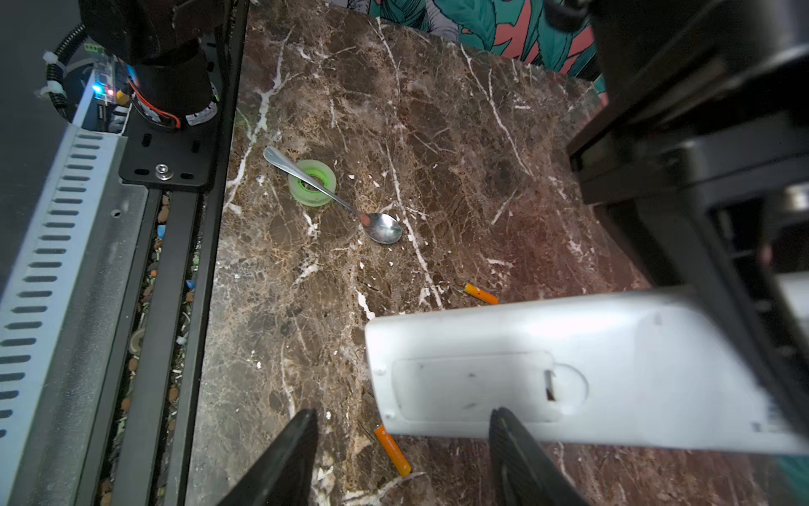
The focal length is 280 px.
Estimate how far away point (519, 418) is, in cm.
10.2
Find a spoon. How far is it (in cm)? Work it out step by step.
Pixel: (380, 225)
Endpoints: (264, 149), (398, 239)
Size in pixels = √((398 − 264)² + (239 − 149)²) = 161 px
True size ≈ 16.5 cm
Depth = focal length × true size / size in pixels = 280 × 16.5 / 161 = 28.7 cm
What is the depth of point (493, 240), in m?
0.380
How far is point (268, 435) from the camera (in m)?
0.227
